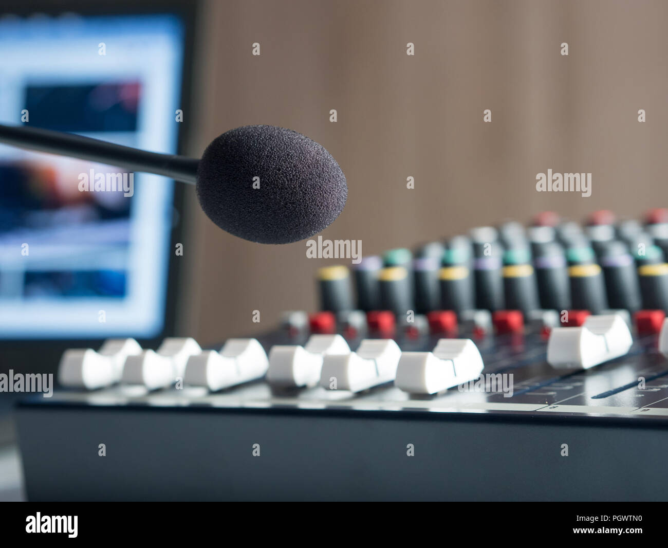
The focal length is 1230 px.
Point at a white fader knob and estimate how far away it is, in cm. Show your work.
Location: (440, 367)
Opposite edges: (394, 381), (481, 356)
Size in the image = √((481 - 394)² + (381 - 356)²) = 91 px
Physical size ≈ 2.4 cm
Distance from the camera = focal length × physical size / size in the image = 1230 × 2.4 / 91 = 32.4 cm
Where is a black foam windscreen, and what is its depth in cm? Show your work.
Location: (277, 187)
Opposite edges: (197, 172), (347, 196)
Size in the image = √((347 - 197)² + (196 - 172)²) = 152 px
Physical size ≈ 3.5 cm
Distance from the camera = focal length × physical size / size in the image = 1230 × 3.5 / 152 = 28.3 cm
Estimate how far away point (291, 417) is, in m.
0.31
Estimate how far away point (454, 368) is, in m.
0.33
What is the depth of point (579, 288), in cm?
42.9
